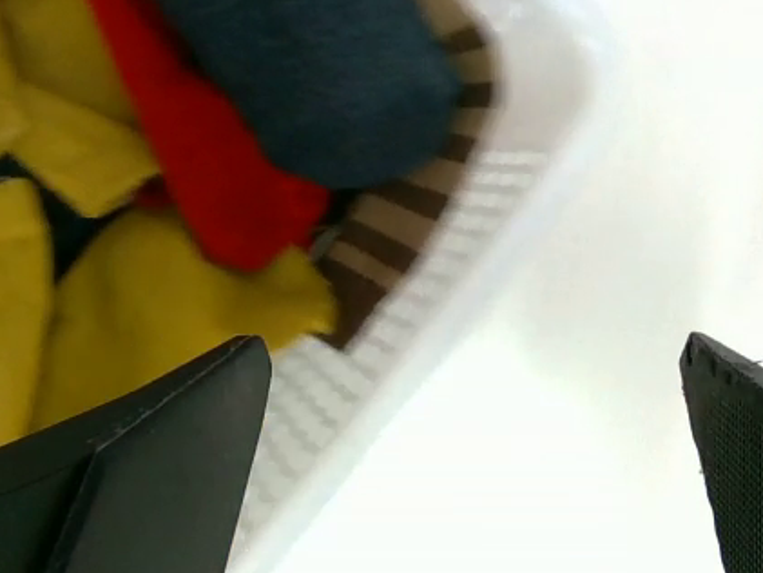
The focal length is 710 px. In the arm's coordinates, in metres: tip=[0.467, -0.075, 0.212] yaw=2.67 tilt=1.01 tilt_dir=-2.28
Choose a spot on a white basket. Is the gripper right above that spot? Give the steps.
White basket: pixel (334, 398)
Where the gripper would land: (367, 344)
Offset right in the picture ≈ -0.012 m
Offset up in the picture ≈ -0.018 m
Picture right, in the arm's axes = (cos(yaw), sin(yaw)) = (cos(2.67), sin(2.67)) = (-0.891, 0.454)
Picture up, in the arm's axes = (-sin(yaw), cos(yaw)) = (-0.454, -0.891)
Move = offset right * picture right + offset up * picture up = -0.012 * (-0.891, 0.454) + (-0.018) * (-0.454, -0.891) = (0.019, 0.011) m
Goal = tip + move = (0.467, -0.075) + (0.019, 0.011) = (0.486, -0.064) m
Length of the move = sqrt(0.019^2 + 0.011^2) = 0.022 m
Lined up (within 0.02 m)? 0.022 >= 0.02, so no
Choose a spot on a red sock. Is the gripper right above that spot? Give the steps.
Red sock: pixel (245, 207)
Where the gripper would land: (367, 344)
Offset right in the picture ≈ -0.042 m
Offset up in the picture ≈ 0.047 m
Picture right, in the arm's axes = (cos(yaw), sin(yaw)) = (cos(2.67), sin(2.67)) = (-0.891, 0.454)
Picture up, in the arm's axes = (-sin(yaw), cos(yaw)) = (-0.454, -0.891)
Move = offset right * picture right + offset up * picture up = -0.042 * (-0.891, 0.454) + 0.047 * (-0.454, -0.891) = (0.016, -0.061) m
Goal = tip + move = (0.467, -0.075) + (0.016, -0.061) = (0.483, -0.136) m
Length of the move = sqrt(0.016^2 + (-0.061)^2) = 0.063 m
Lined up (within 0.02 m)? 0.063 >= 0.02, so no
